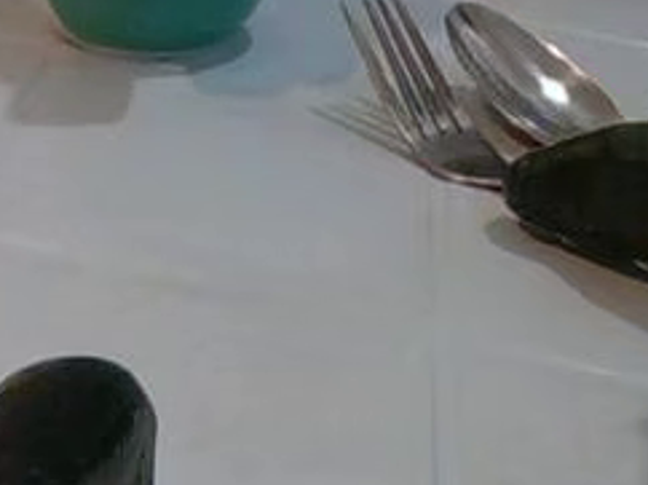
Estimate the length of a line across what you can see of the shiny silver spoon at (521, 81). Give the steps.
Physical size ~ 2.2 cm
Endpoints: (498, 111), (550, 47)
Size in pixels = sqrt((550 - 498)**2 + (111 - 47)**2) = 82 px
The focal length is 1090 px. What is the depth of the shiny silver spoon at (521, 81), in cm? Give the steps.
Distance from the camera = focal length * physical size / size in pixels = 1090 * 2.2 / 82 = 29.2 cm
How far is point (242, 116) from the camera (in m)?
0.29
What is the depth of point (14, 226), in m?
0.23
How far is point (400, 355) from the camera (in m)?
0.21
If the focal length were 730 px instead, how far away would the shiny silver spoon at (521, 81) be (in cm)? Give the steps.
Distance from the camera = focal length * physical size / size in pixels = 730 * 2.2 / 82 = 19.6 cm
